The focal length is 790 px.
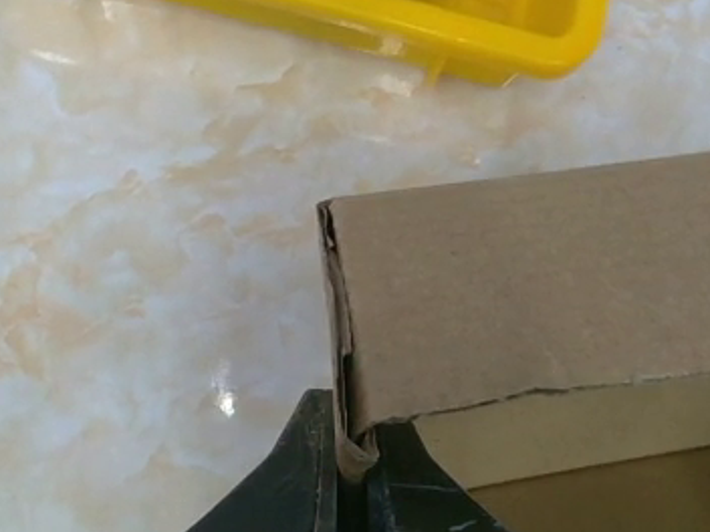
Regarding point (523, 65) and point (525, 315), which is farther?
point (523, 65)

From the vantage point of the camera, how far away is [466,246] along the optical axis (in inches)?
4.75

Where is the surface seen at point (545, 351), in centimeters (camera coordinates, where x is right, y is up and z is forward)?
(2.5, -1.1, 10.3)

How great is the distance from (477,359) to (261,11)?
24.4 centimetres

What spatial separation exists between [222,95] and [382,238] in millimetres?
220

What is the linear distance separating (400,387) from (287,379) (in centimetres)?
21.7

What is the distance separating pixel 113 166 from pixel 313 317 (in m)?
0.100

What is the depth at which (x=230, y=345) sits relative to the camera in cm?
31.1

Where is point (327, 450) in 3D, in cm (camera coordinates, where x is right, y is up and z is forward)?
(-0.4, -2.6, 10.9)

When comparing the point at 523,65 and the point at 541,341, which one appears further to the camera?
the point at 523,65

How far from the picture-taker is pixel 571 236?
121 mm

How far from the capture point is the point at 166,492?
30.0cm

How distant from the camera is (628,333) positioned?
105 mm

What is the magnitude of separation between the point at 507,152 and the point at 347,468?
25.3 centimetres

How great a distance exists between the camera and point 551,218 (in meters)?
0.125

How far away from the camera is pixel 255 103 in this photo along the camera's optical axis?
32.6 centimetres

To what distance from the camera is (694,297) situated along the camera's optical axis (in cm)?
11.0

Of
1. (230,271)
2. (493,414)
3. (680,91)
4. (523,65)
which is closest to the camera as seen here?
(493,414)

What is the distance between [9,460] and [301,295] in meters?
0.129

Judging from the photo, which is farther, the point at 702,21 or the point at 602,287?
the point at 702,21

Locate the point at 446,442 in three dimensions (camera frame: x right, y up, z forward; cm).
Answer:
(2.0, -3.8, 16.8)

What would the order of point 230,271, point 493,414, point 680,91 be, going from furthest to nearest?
point 680,91, point 230,271, point 493,414

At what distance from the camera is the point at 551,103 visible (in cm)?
34.1
